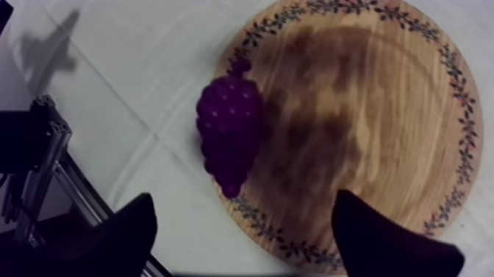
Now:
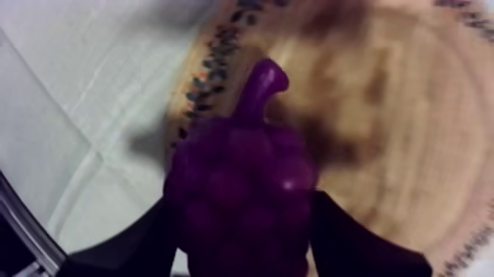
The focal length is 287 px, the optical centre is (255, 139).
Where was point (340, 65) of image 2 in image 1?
[318, 69]
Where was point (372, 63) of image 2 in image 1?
[340, 66]
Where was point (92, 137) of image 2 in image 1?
[152, 124]
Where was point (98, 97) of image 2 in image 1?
[157, 96]
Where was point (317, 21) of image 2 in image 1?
[301, 41]
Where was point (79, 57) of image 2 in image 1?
[144, 70]
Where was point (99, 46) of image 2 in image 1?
[159, 62]
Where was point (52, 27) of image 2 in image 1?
[123, 49]
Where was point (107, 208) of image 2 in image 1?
[158, 176]
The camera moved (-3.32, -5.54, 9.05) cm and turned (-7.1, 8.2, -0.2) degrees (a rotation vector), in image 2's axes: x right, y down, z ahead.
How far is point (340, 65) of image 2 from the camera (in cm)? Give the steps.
In image 1: (318, 69)
Lens distortion: too large to triangulate
Estimated depth ≈ 18.1 cm
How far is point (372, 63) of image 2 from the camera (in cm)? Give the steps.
In image 1: (340, 66)
Lens distortion: too large to triangulate
Estimated depth ≈ 17.9 cm
